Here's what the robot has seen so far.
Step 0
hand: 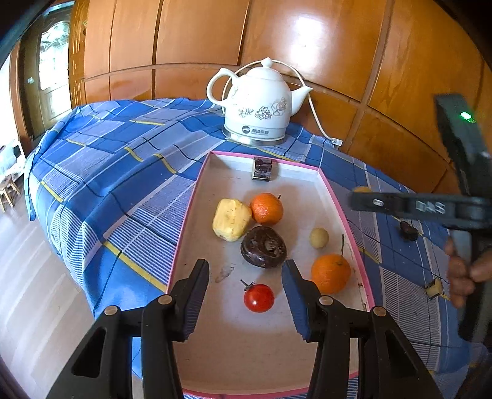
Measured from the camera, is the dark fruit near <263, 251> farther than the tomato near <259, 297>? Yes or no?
Yes.
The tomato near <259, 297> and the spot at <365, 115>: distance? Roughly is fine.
About 55cm.
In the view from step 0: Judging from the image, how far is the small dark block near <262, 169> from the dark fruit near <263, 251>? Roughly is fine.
About 14cm.
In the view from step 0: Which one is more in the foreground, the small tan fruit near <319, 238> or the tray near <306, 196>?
The small tan fruit.
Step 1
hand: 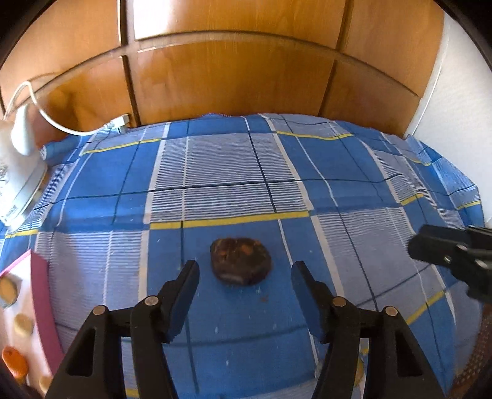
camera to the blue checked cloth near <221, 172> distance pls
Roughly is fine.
About 22cm.
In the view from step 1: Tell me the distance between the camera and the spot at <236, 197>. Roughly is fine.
About 20cm.
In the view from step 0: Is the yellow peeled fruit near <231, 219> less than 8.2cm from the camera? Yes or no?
No.
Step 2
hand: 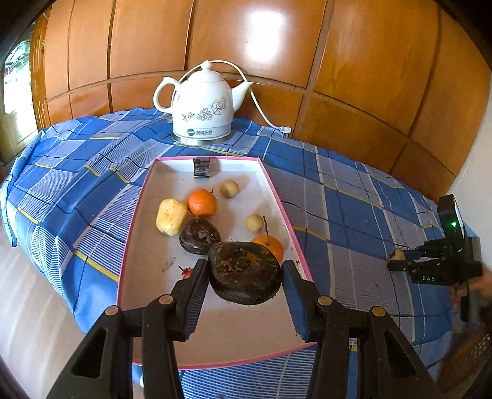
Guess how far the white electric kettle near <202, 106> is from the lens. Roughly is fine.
About 34cm.
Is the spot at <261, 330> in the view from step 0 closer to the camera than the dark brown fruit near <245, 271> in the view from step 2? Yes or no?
No.
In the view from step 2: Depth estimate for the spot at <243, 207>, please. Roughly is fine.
About 28cm.
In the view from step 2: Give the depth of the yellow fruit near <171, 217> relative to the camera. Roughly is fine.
About 21cm.
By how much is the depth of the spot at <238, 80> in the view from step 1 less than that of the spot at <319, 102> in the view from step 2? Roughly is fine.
18cm.
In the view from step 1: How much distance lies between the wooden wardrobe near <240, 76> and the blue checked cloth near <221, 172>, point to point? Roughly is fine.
About 20cm.
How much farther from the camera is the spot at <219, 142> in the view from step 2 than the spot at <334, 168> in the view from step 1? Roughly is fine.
18cm.
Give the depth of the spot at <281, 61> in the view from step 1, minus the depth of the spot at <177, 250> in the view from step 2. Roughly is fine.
5cm.
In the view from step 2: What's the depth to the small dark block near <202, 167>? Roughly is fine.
About 29cm.
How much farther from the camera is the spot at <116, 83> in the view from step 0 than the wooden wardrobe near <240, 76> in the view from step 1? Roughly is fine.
34cm.
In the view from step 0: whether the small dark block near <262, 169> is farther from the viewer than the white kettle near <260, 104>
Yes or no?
No.
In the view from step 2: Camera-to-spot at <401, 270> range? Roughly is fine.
About 21cm.
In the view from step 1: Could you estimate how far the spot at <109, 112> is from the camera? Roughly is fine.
About 25cm.
